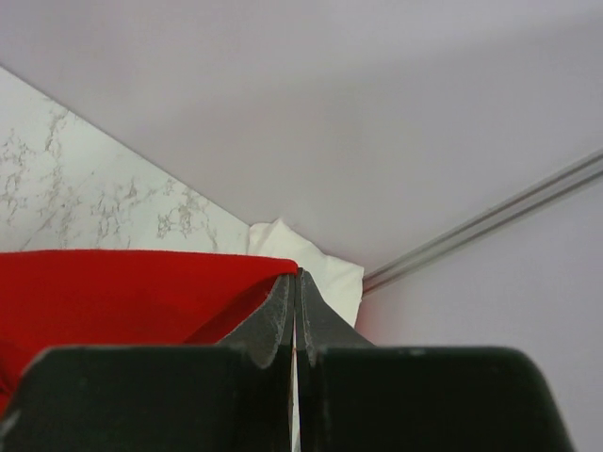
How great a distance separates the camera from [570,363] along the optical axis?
430mm

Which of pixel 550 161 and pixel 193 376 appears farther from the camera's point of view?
pixel 550 161

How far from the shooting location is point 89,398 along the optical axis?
3.1 centimetres

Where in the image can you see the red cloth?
(131, 298)

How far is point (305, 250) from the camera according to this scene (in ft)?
2.460

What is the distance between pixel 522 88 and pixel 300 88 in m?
0.304

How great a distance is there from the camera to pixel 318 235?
2.519 feet

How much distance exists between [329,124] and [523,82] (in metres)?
0.270

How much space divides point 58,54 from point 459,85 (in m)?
0.623

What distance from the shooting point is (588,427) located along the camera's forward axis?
38.7cm

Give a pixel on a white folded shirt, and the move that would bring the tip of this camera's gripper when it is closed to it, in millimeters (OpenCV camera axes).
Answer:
(316, 265), offset (35, 55, 587)

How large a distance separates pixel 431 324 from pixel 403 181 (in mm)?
249

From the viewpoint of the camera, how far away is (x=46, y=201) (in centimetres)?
56.7

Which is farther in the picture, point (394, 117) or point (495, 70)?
point (394, 117)

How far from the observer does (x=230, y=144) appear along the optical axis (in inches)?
25.55

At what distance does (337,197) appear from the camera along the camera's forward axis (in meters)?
0.683

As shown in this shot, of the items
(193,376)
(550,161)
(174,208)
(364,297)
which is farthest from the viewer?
(364,297)

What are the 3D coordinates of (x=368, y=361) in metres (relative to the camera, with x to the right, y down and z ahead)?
(0.006, 0.012, 0.033)

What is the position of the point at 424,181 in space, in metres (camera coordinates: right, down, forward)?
(0.210, -0.077, 0.620)
